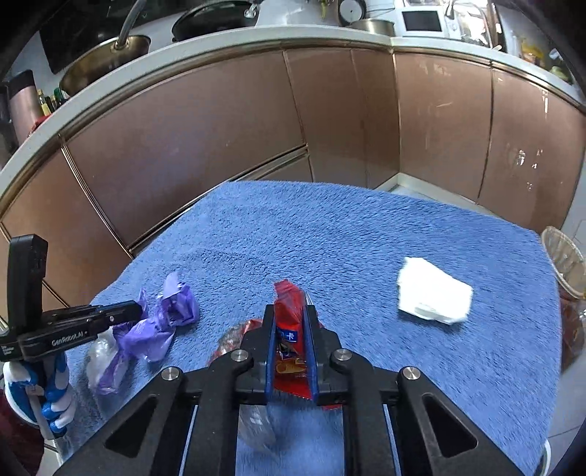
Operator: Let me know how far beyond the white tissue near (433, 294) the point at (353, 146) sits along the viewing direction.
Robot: Something like 58.3 cm.
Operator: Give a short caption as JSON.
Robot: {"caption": "A black gripper reaching for a crumpled wrapper in a kitchen"}
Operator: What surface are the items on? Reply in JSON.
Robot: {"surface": "blue fabric"}
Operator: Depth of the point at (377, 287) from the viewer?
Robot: The depth is 19.1 cm.
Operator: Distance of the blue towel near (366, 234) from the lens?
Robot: I'd estimate 23.8 cm.
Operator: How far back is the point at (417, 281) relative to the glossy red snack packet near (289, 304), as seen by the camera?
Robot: By about 6.1 cm.
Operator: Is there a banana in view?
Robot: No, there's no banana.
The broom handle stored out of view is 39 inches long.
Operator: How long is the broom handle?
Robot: The broom handle is 39 inches long.
